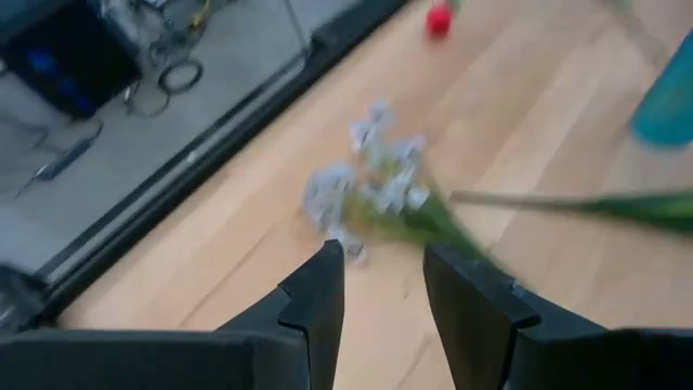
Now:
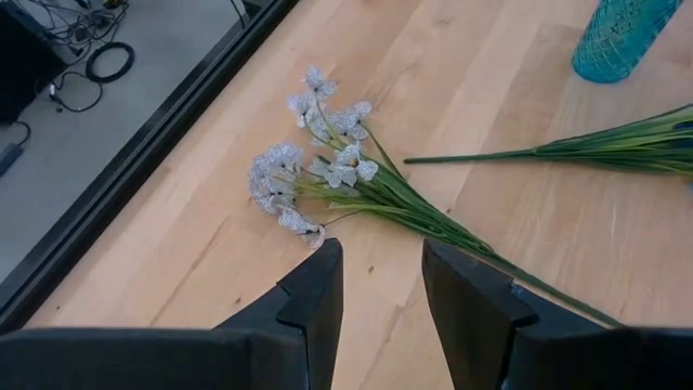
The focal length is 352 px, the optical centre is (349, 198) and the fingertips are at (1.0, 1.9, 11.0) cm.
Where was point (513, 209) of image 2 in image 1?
[557, 258]
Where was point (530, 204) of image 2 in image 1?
[574, 255]
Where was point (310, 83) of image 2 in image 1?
[370, 112]
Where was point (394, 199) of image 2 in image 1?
[438, 229]
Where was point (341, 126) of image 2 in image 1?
[396, 154]
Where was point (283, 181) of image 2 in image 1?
[333, 198]
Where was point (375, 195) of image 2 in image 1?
[420, 222]
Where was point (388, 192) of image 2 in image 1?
[433, 221]
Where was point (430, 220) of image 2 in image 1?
[471, 254]
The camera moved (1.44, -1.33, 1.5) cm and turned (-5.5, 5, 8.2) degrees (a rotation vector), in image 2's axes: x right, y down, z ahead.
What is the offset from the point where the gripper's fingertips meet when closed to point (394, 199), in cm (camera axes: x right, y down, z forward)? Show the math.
Match in image 1: (438, 229)
Lens distortion: small
With the camera's turn undone = (438, 229) rotated by (5.5, -5, -8.2) degrees = (407, 184)
Shift in y = 184 − 199 = -15 px
Pixels from centre = 184 − 198 = -14 px
Depth = (focal length × move down − pixels from centre × move ahead) / shift = (352 × (-1.33) − (-14) × 1.5) / (-15) = (-468.16 − (-21)) / (-15) = -447.16 / (-15) = 29.8 cm
Right of the camera = (x − centre x) × depth / focal length = (394 − 349) × 29.8 / 352 = 3.8 cm
Down from the camera = (y − centre y) × depth / focal length = (199 − 198) × 29.8 / 352 = 0.1 cm
From the fingertips = (right, down, depth) − fingertips = (3.8, 0.1, 29.8) − (1.0, 1.9, 11.0) = (2.8, -1.8, 18.8) cm
Would closing now pinch that exact spot? no
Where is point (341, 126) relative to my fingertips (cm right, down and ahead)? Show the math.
Match in image 1: (396, 154)
Lens distortion: small
With the camera's turn undone = (396, 154) rotated by (5.5, -5, -8.2) degrees = (356, 116)
Shift in x = 356 − 341 = 15 px
Pixels from centre = 356 − 349 = 7 px
Depth = (focal length × move right − pixels from centre × move ahead) / shift = (352 × 1.44 − 7 × 1.5) / 15 = (506.88 − 10.5) / 15 = 496.38 / 15 = 33.1 cm
Right of the camera = (x − centre x) × depth / focal length = (341 − 349) × 33.1 / 352 = -0.8 cm
Down from the camera = (y − centre y) × depth / focal length = (126 − 198) × 33.1 / 352 = -6.8 cm
From the fingertips = (right, down, depth) − fingertips = (-0.8, -6.8, 33.1) − (1.0, 1.9, 11.0) = (-1.8, -8.7, 22.1) cm
Would closing now pinch that exact spot? no
